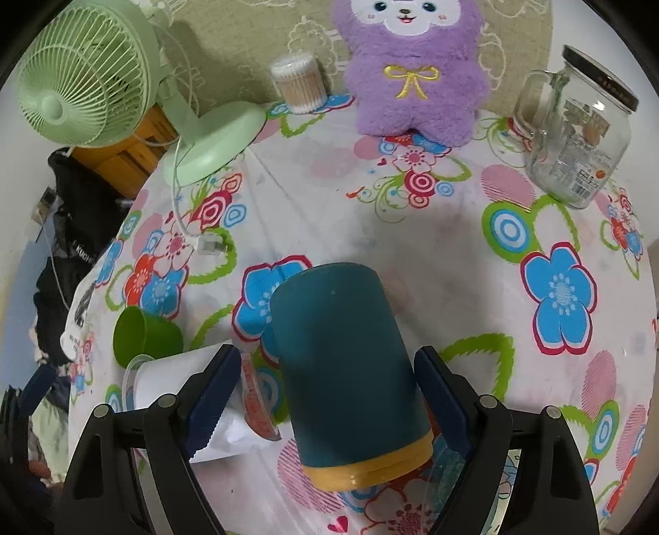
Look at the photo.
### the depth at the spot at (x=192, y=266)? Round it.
21 centimetres.

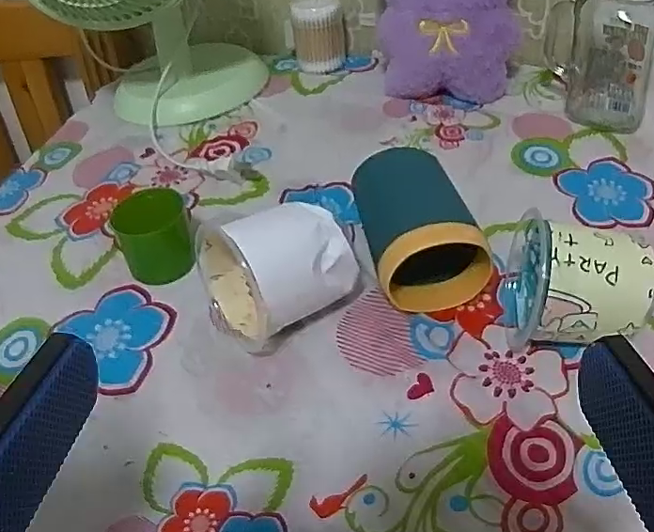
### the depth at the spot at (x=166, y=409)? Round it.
30 centimetres.

